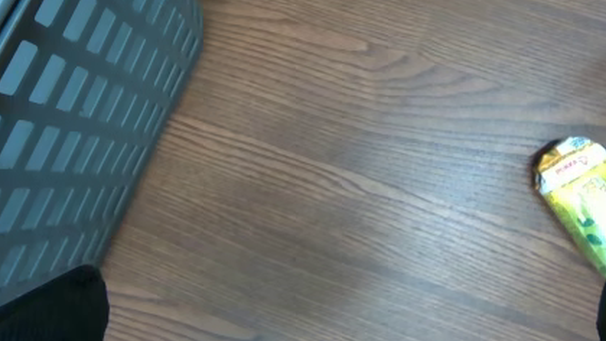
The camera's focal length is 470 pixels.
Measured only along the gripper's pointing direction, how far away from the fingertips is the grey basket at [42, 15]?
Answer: 14.8 centimeters
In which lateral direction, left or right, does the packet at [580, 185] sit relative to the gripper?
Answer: right
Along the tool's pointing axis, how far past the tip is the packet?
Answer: 25.8 centimeters
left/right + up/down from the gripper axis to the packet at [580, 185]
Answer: right: 19.8 centimeters, down: 14.3 centimeters
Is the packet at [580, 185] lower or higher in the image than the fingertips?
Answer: higher
